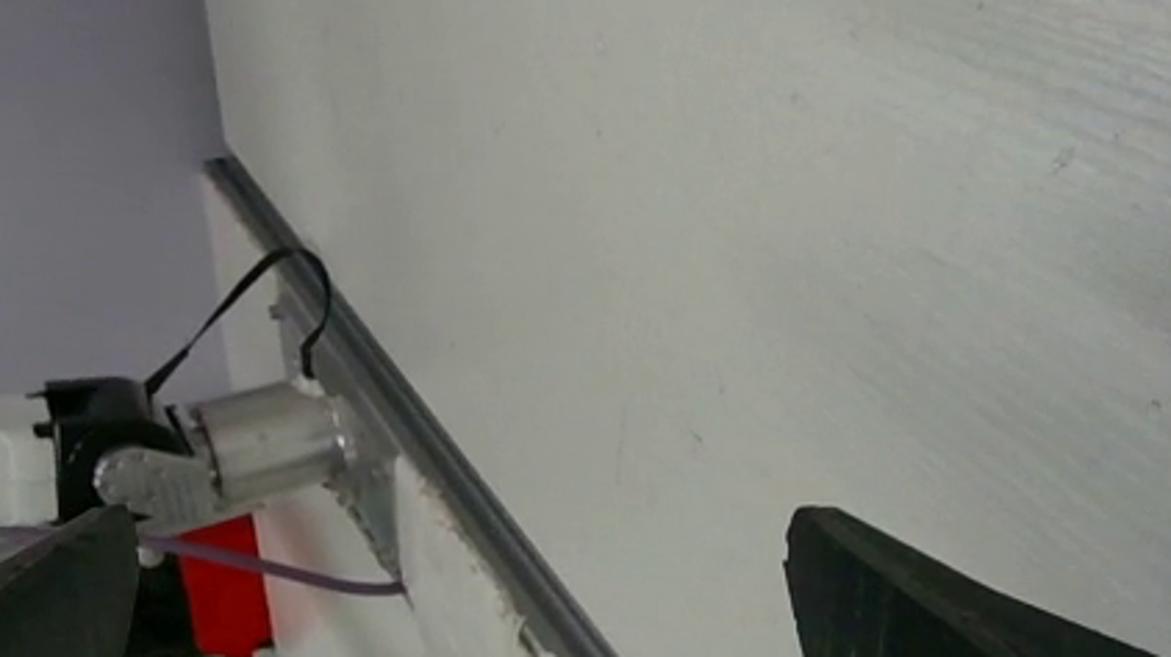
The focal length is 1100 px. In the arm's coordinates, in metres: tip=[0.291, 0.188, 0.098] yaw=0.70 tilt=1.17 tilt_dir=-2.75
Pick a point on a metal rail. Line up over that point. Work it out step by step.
Metal rail: at (486, 517)
Spot straight below the gripper: (1032, 350)
Error right in the image ≈ -0.225 m
Error up in the image ≈ -0.211 m
Image right, in the arm's axes = (cos(yaw), sin(yaw)) = (cos(0.70), sin(0.70)) = (0.765, 0.644)
Image up, in the arm's axes = (-sin(yaw), cos(yaw)) = (-0.644, 0.765)
Move = error right × image right + error up × image up = -0.225 × (0.765, 0.644) + (-0.211) × (-0.644, 0.765) = (-0.036, -0.306) m
Goal = tip + move = (0.291, 0.188) + (-0.036, -0.306) = (0.255, -0.118) m
Length of the move = √((-0.036)² + (-0.306)²) = 0.308 m
Lined up already (within 0.02 m)? 0.308 ≥ 0.02, so no
